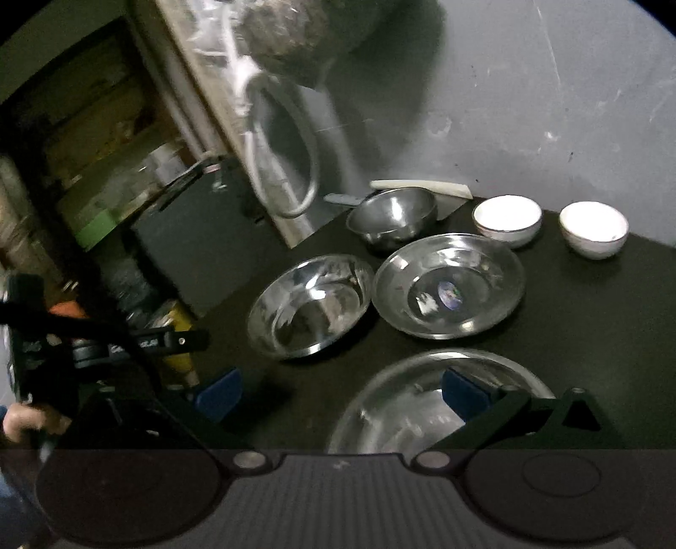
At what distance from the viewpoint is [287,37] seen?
307 millimetres

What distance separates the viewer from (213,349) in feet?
1.225

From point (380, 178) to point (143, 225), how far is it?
30.81 inches

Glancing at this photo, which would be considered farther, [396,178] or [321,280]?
[396,178]

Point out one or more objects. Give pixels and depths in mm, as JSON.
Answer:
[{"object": "black table", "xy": [592, 321], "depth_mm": 201}, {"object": "steel bowl", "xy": [395, 216], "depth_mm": 430}]

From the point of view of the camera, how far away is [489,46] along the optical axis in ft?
0.865

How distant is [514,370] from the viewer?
0.573 feet

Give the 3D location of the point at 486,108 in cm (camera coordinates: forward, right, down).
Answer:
(33.6, 19.1, -24.6)

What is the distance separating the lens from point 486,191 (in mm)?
434

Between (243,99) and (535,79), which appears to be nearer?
(535,79)

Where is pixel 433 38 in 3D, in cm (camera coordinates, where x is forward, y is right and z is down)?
(30.7, 12.1, -34.3)

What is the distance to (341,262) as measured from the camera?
37.3 centimetres

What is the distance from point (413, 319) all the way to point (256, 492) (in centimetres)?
25.4

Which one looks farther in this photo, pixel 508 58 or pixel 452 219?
pixel 452 219

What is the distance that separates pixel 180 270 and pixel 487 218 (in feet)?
3.281

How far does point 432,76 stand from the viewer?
1.179 ft

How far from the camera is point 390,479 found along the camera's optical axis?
49 millimetres

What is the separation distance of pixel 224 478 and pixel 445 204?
1.498 feet
